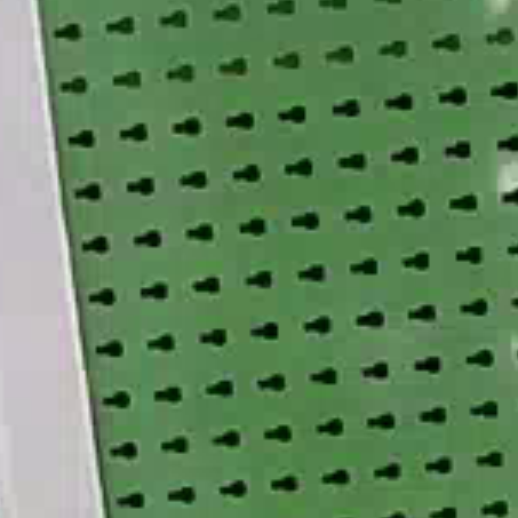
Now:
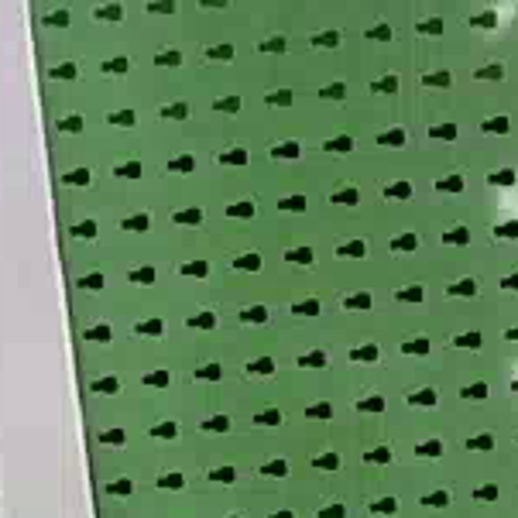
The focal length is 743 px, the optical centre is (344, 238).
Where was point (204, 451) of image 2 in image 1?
[208, 415]
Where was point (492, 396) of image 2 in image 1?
[497, 364]
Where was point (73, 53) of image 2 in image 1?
[78, 13]
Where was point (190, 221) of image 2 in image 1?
[195, 184]
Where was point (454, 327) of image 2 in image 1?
[460, 295]
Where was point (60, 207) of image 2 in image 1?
[64, 169]
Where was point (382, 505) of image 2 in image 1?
[386, 471]
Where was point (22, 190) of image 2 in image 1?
[26, 151]
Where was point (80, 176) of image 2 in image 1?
[85, 138]
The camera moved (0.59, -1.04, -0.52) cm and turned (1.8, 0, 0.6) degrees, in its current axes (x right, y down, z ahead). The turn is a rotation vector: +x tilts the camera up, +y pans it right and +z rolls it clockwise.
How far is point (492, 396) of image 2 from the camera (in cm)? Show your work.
Same point in image 1: (497, 364)
Lens distortion: small
With the camera's turn undone = (497, 364) rotated by (-1.8, 0, -0.6) degrees = (499, 387)
Shift in y = 387 − 396 = -9 px, too small to triangulate
Estimated depth ≈ 70.6 cm
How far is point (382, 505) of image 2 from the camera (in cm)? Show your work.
Same point in image 1: (386, 471)
Lens distortion: small
With the camera's turn undone = (386, 471) rotated by (-1.8, 0, -0.6) degrees = (389, 496)
Shift in y = 496 − 505 = -9 px, too small to triangulate
Estimated depth ≈ 71.3 cm
